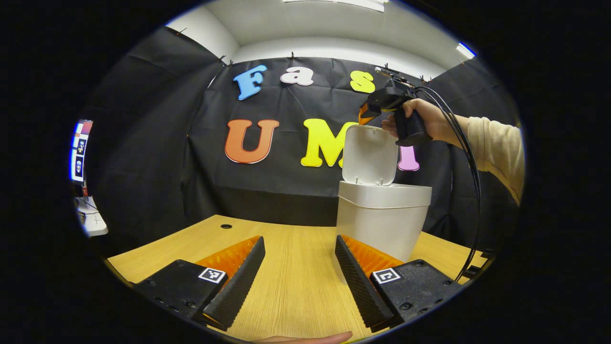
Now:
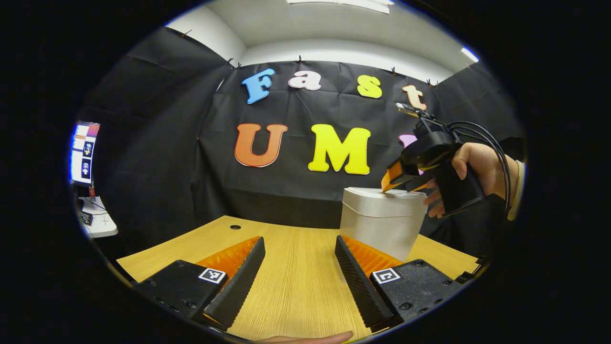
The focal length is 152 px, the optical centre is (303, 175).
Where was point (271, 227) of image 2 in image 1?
[263, 226]
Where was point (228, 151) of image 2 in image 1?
[218, 148]
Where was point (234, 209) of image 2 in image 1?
[225, 208]
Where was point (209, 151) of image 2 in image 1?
[200, 148]
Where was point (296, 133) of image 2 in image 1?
[288, 128]
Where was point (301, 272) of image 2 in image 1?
[296, 272]
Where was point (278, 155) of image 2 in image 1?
[269, 151]
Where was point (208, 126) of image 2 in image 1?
[199, 123]
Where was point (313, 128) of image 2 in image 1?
[305, 123]
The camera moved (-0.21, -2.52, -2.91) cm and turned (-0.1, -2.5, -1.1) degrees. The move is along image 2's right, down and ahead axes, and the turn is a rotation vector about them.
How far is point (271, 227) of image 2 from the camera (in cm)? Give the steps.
In image 1: (263, 226)
Lens distortion: too large to triangulate
Depth ≈ 68.7 cm
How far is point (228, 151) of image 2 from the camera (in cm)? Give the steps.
In image 1: (218, 148)
Lens distortion: too large to triangulate
Depth ≈ 76.9 cm
